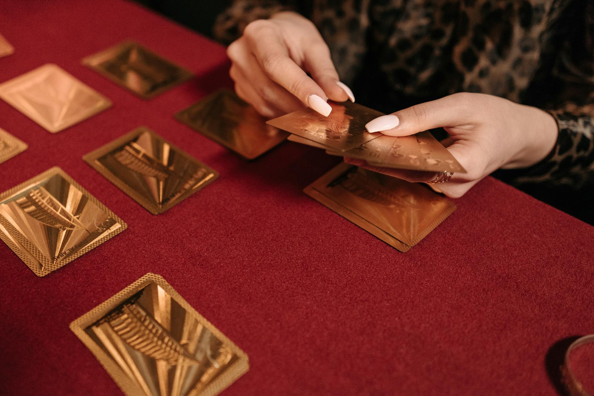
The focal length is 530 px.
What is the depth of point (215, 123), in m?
0.41
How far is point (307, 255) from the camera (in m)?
0.32
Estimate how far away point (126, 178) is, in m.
0.35
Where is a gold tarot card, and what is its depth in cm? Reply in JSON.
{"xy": [382, 204], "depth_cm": 34.7}
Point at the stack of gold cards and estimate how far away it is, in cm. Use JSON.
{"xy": [366, 143], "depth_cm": 31.2}
